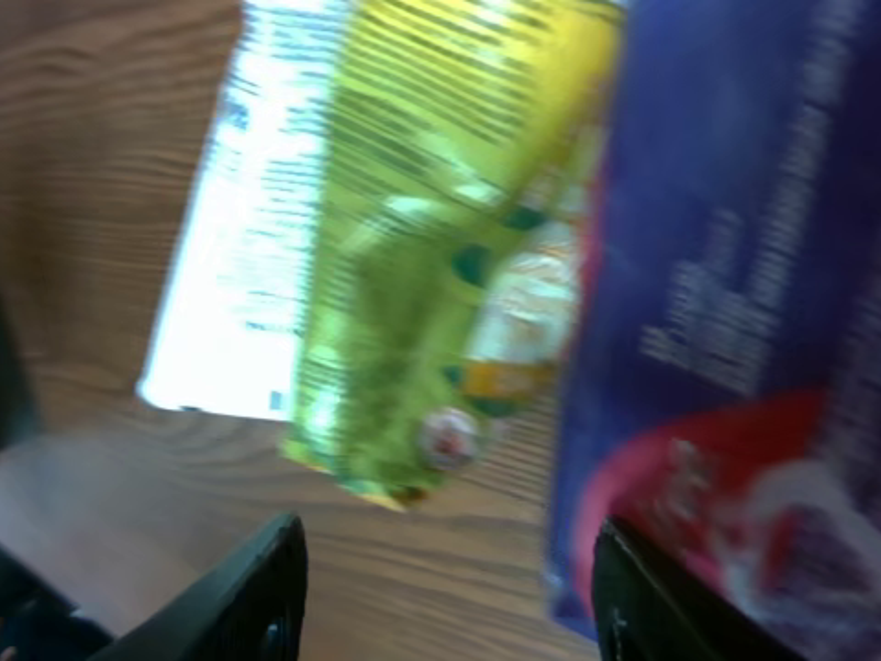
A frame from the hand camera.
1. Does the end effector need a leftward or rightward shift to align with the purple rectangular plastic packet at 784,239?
Right
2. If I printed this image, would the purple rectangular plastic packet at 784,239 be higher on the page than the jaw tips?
Yes
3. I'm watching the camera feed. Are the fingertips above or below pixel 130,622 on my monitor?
Above
